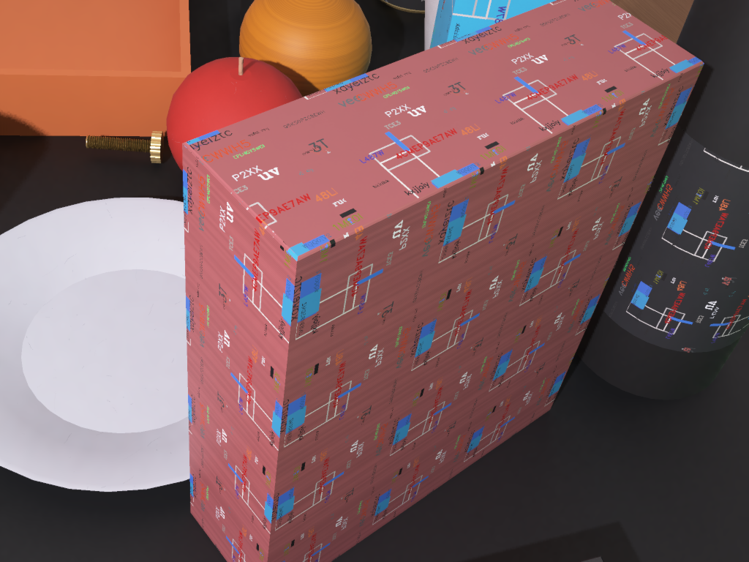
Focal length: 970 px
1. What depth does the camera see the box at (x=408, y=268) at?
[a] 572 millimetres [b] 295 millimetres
[b]
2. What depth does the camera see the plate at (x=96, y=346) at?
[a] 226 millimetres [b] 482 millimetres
[b]
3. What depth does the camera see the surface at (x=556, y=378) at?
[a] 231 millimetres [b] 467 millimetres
[b]
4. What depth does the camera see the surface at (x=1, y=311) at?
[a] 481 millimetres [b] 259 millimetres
[a]
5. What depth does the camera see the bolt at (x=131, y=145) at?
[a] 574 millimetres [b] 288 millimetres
[a]
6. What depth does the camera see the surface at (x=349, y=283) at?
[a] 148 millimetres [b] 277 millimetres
[b]
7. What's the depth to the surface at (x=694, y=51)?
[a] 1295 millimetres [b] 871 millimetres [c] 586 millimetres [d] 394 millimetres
[d]
